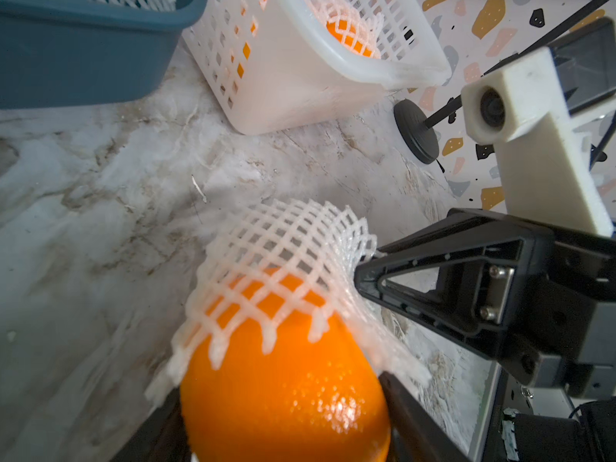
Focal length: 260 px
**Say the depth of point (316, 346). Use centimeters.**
That's 7.3 cm.

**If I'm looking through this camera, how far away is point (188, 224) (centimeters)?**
It's roughly 15.1 cm from the lens.

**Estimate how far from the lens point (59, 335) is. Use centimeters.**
Estimated at 9.8 cm.

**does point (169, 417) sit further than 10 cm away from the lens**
nope

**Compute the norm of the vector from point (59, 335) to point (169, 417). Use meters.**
My estimate is 0.072 m.

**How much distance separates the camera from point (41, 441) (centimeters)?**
Somewhere near 8.5 cm.

